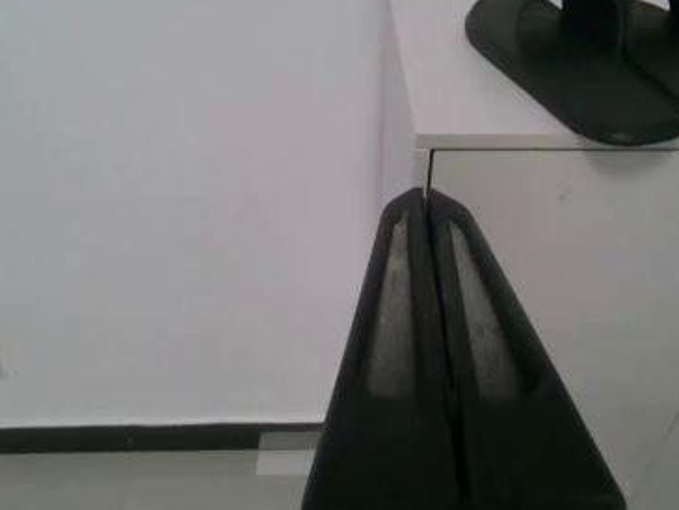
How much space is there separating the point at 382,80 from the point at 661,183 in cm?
32.2

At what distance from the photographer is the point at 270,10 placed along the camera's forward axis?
563 millimetres

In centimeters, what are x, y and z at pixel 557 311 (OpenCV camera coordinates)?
(15.4, 4.0, 42.1)

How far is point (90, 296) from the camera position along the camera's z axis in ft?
2.589

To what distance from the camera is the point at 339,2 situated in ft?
1.836

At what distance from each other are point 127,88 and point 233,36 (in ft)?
0.403

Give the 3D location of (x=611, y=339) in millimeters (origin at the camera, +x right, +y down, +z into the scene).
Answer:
(205, 64, 446)

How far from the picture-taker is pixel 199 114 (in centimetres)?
63.0

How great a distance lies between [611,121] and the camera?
0.315 m

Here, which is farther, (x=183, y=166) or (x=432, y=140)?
(x=183, y=166)

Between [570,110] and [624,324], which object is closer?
[570,110]

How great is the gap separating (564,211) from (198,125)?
0.411 meters

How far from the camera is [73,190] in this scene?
0.686 m

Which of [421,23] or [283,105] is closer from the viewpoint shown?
[421,23]

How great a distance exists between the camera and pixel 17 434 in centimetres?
96.2

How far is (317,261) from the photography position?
75.0 centimetres

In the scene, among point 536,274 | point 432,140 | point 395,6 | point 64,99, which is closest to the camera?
point 432,140

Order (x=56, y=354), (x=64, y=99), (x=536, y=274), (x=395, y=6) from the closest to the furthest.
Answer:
(x=536, y=274) → (x=395, y=6) → (x=64, y=99) → (x=56, y=354)

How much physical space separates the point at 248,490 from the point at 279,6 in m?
0.722

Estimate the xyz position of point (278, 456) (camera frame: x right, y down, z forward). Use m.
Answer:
(-0.098, 0.325, 0.989)

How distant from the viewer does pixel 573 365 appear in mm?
464

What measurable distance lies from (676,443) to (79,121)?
0.670m

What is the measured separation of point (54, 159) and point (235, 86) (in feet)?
0.712
